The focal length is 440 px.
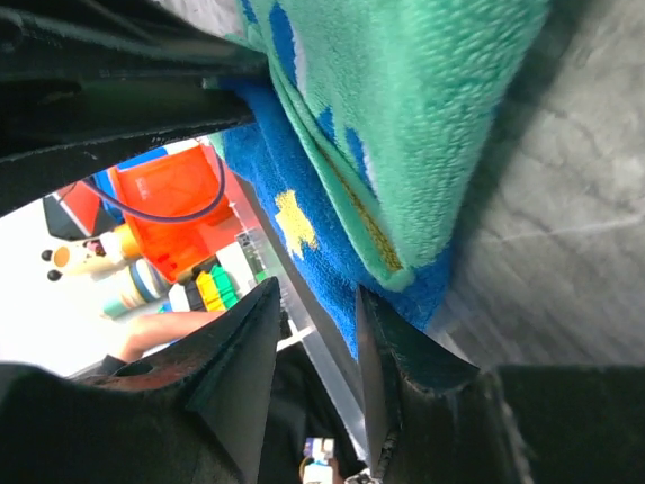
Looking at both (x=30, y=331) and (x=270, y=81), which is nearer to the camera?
(x=270, y=81)

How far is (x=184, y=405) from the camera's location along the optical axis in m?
0.061

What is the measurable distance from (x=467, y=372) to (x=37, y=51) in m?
0.129

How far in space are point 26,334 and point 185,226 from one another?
2.070 metres

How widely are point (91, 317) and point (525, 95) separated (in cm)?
310.8

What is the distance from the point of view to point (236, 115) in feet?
0.541

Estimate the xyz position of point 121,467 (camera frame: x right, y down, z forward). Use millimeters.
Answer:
(-23, 26, 51)

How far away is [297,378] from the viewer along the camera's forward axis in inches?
42.79

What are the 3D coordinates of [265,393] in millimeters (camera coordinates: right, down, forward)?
(-16, 42, 124)

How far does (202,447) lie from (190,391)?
0.011 m

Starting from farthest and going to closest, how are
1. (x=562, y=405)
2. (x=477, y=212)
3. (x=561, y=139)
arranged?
(x=477, y=212), (x=561, y=139), (x=562, y=405)

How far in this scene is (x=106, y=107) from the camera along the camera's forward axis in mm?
159

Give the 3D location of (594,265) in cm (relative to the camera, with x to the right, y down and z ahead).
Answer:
(4.2, 0.4, 6.7)

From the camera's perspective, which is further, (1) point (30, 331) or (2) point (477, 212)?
(1) point (30, 331)

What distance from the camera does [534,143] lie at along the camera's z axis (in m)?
0.067

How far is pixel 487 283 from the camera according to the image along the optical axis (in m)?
0.100

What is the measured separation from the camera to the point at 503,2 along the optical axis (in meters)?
0.049

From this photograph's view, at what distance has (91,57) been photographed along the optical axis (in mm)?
123

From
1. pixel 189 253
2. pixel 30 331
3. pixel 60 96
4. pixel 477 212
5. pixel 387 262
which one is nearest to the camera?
pixel 477 212

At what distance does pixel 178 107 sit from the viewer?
0.164m

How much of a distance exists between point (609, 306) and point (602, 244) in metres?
0.011

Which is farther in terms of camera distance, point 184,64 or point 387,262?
point 184,64

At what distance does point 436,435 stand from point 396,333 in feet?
0.146
